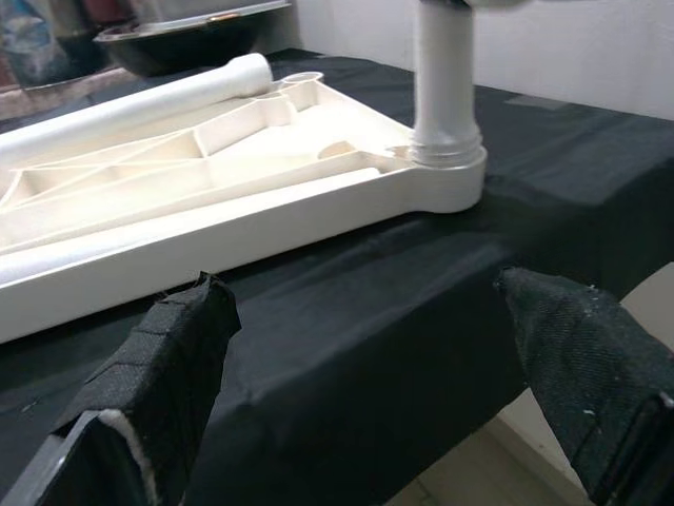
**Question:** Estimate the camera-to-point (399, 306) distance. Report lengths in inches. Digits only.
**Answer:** 9.0

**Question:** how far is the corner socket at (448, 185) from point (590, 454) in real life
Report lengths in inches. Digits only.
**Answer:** 8.9

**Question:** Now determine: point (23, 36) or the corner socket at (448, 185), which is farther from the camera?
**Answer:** point (23, 36)

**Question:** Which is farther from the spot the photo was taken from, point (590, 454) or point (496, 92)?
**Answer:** point (496, 92)

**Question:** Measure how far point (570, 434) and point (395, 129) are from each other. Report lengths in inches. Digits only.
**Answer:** 11.8

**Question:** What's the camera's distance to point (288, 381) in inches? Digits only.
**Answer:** 7.9

